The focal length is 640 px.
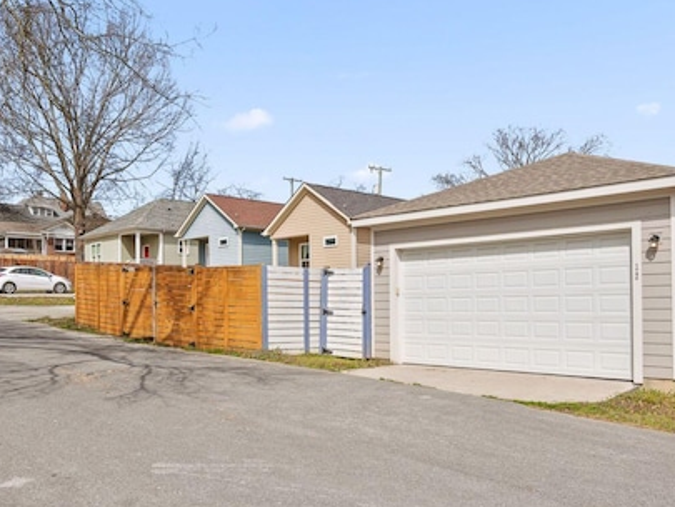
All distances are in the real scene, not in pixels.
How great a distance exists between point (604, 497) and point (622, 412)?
3303mm

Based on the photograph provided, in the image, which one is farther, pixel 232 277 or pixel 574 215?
pixel 232 277

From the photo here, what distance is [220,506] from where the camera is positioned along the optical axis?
4168mm

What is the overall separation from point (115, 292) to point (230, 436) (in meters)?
11.5

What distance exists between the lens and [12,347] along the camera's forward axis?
488 inches

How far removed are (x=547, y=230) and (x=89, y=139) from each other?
25063 mm

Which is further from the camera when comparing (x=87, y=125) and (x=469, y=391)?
(x=87, y=125)

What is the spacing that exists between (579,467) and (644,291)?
460cm

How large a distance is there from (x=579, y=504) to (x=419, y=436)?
2.06m

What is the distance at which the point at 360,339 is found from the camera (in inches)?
497

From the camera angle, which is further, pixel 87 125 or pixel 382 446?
pixel 87 125

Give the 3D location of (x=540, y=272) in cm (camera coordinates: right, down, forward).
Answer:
(325, 31, 1035)

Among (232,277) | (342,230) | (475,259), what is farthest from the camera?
(342,230)

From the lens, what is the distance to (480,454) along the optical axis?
5682 mm

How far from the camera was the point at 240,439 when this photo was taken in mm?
5933

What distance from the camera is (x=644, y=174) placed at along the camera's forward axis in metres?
9.35

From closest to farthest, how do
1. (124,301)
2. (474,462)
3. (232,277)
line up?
1. (474,462)
2. (232,277)
3. (124,301)

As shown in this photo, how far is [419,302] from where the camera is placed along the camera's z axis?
12036 mm

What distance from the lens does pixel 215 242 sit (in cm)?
2939

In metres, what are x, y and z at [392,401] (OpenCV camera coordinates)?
(0.69, 1.87, 8.09)

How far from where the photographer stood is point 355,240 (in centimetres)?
2206

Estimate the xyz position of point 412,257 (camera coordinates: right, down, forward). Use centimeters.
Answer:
(142, 8, 1225)

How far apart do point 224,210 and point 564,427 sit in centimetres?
2307
